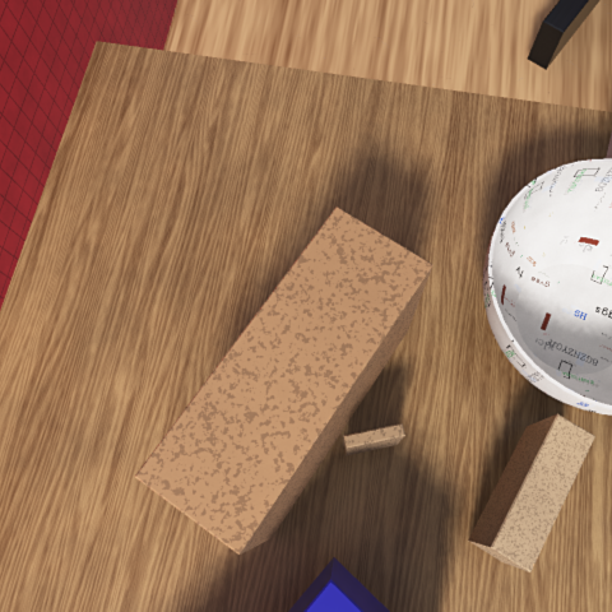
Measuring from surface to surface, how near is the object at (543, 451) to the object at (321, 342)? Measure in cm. Approx. 9.9 cm
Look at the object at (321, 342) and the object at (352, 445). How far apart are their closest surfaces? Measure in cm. Approx. 0.6 cm
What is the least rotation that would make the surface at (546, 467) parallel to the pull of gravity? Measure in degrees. Approx. 90°
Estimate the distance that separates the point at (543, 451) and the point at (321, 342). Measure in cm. Approx. 14.4 cm
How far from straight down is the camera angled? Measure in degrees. Approx. 18°
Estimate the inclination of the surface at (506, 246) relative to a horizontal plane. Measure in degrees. Approx. 63°
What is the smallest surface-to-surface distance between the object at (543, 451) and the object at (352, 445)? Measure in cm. Approx. 6.7 cm
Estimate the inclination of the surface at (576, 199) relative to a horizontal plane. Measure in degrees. Approx. 69°
